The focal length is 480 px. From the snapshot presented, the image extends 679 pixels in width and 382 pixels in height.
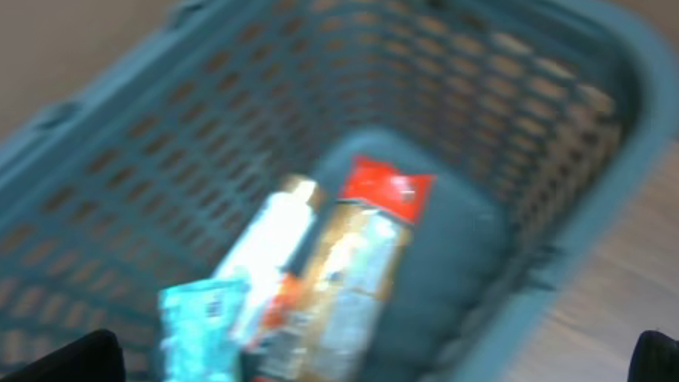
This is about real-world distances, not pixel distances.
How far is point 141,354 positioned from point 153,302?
0.167 feet

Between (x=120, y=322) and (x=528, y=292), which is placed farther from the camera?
(x=120, y=322)

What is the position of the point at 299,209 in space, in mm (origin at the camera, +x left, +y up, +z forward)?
(40, -19, 498)

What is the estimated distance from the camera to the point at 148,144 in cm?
36.3

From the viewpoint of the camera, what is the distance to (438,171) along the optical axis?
20.60 inches

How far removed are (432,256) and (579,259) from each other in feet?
0.903

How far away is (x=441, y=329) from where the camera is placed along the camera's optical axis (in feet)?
1.484

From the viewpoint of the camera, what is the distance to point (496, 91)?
373mm

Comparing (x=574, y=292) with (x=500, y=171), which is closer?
(x=500, y=171)

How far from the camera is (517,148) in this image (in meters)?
0.403

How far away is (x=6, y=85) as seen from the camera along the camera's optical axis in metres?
0.343

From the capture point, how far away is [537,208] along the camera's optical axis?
0.408 m

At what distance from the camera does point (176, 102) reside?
359mm

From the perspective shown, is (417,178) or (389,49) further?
(417,178)

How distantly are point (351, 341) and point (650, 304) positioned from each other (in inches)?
11.89

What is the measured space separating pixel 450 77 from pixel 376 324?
0.796ft

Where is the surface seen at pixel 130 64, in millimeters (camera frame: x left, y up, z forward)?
(138, 84, 326)

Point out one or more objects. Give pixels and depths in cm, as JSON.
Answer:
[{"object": "grey basket", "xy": [530, 25], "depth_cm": 30.8}, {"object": "red-and-tan packet", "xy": [345, 270], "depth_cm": 47.9}, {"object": "white tube", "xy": [267, 236], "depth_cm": 49.1}, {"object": "teal sachet", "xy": [197, 344], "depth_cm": 43.8}]
